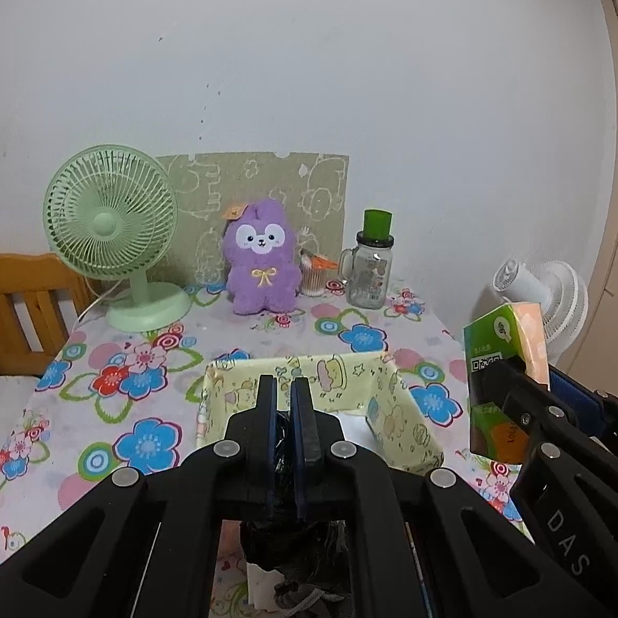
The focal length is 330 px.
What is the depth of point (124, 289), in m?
0.657
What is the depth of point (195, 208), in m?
0.636
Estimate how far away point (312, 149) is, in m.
0.606
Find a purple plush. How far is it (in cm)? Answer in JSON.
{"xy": [259, 243], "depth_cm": 58.6}
